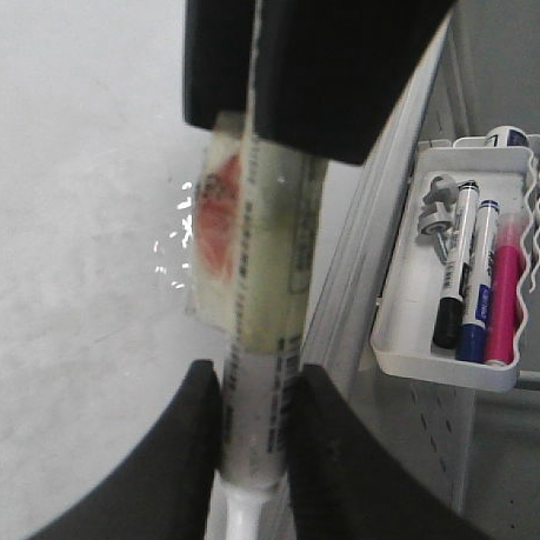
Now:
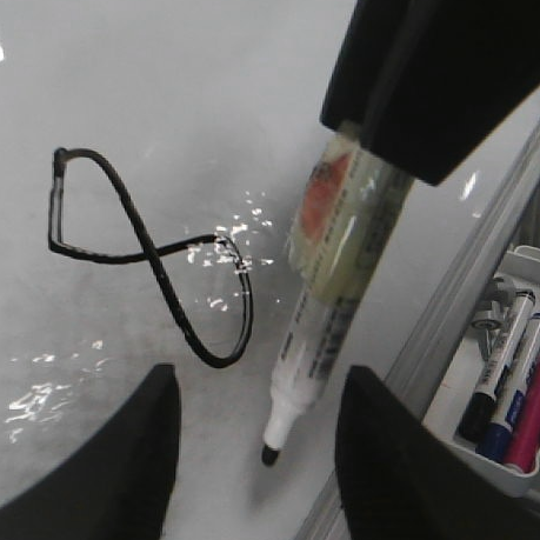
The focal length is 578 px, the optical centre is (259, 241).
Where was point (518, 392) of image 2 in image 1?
[482, 286]
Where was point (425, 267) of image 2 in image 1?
[332, 189]
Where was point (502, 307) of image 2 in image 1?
[448, 206]
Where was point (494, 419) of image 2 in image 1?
[465, 320]
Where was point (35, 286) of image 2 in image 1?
out of view
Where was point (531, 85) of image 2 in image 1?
moved
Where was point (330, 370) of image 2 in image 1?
moved
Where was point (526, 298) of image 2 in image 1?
[469, 189]
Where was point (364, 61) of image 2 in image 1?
moved
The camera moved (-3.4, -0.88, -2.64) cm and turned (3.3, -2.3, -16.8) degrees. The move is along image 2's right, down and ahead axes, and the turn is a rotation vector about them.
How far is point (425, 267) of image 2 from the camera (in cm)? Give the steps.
Match in image 1: (332, 189)
Lens distortion: small
Without the rotation = (332, 189) rotated by (-3.3, 2.3, 16.8) degrees = (362, 248)
Disparity in x = 362 − 425 = -63 px
Pixels from centre = 362 − 259 = 103 px
Depth = (focal length × move right − pixels from centre × move ahead) ÷ disparity = (578 × (-3.4) − 103 × (-2.64)) ÷ (-63) = (-1965.2 − (-271.92)) ÷ (-63) = -1693.28 ÷ (-63) = 26.9 cm
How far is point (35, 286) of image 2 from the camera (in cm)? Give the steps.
Match in image 1: out of view, so can't triangulate
Depth by eye ≈ 17.4 cm
